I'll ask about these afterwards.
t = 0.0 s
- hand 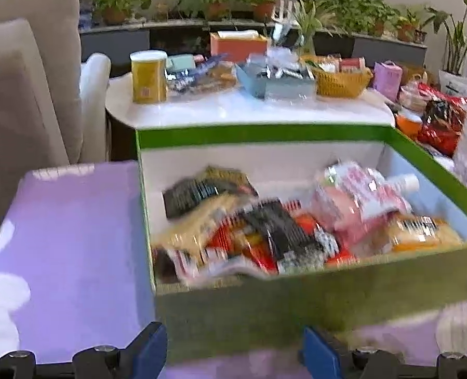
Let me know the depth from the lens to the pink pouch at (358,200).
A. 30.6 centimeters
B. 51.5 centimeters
A.
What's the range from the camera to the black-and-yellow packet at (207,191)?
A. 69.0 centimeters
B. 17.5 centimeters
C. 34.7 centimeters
C.
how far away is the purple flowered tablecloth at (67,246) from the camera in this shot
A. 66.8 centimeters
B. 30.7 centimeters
B.
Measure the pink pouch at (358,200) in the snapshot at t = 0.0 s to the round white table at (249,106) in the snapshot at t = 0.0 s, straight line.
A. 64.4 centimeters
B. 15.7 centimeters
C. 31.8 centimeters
A.
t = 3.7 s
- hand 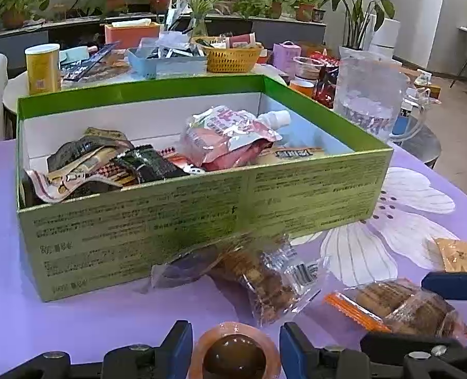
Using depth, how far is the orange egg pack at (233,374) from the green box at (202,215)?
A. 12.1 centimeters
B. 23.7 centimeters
A.
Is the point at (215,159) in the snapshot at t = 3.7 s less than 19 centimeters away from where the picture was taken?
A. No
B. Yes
A.
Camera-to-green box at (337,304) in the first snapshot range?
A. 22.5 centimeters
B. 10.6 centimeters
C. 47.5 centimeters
A.
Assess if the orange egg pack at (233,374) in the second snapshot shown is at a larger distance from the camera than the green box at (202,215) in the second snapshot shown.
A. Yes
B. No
B.
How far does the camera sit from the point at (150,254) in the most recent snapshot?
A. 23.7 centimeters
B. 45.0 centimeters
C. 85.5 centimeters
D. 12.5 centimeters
A.
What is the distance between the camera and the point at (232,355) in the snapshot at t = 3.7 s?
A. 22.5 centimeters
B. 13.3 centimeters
B.
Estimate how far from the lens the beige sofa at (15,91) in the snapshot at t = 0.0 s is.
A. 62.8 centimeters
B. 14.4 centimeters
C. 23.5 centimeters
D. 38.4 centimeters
D.
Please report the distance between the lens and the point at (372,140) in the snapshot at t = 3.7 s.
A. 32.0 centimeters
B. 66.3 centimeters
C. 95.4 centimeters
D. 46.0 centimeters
A.
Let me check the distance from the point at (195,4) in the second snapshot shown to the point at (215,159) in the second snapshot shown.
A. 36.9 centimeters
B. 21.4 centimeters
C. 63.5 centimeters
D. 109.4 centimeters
D.
